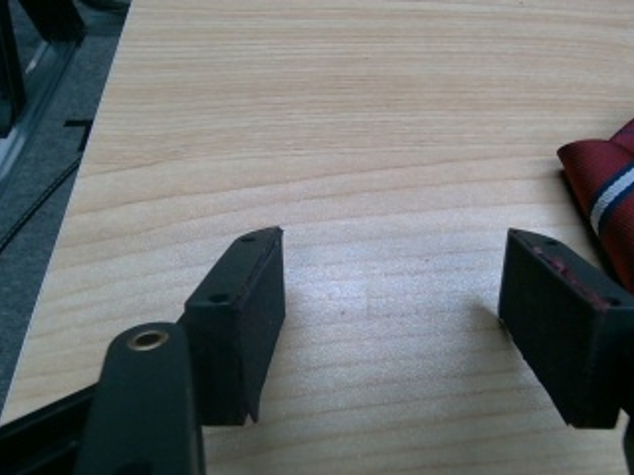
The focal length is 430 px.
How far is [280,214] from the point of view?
0.408ft

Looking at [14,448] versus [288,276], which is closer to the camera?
[14,448]

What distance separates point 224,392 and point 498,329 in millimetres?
70

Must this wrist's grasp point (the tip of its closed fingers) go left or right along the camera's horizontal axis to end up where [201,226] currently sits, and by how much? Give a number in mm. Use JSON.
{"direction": "left", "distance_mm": 51}

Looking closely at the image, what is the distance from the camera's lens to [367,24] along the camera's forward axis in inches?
6.59

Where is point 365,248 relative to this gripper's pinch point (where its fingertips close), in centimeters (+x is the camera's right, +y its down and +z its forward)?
(-0.6, -0.5, 0.5)

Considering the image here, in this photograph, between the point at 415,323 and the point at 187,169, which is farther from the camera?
the point at 187,169

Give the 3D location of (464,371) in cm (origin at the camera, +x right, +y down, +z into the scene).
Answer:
(3.6, 3.2, 10.0)

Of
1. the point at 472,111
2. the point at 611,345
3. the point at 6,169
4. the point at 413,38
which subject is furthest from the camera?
the point at 6,169

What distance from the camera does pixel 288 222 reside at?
0.123 meters

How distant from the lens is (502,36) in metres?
0.162

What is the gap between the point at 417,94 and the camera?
14.7 cm

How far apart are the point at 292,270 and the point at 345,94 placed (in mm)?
69

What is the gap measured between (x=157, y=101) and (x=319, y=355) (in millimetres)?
102

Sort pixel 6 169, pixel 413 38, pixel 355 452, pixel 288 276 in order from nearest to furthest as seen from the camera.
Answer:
1. pixel 355 452
2. pixel 288 276
3. pixel 413 38
4. pixel 6 169

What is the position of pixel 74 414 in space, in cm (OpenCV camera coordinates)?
(-3.6, 2.7, 6.7)

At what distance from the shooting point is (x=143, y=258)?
0.119m

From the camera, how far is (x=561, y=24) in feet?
0.540

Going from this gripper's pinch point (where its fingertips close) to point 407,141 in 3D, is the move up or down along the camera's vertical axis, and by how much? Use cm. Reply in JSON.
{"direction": "up", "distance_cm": 3.8}

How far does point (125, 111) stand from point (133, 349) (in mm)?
107

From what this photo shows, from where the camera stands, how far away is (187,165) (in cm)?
13.5

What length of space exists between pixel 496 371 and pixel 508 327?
0.011m

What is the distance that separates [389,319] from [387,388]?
17mm

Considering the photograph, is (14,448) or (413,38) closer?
(14,448)

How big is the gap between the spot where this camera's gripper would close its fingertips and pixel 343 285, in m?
0.013

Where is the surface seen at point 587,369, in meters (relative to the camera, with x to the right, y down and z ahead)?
(0.042, 0.020, 0.063)

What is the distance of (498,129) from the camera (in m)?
0.137
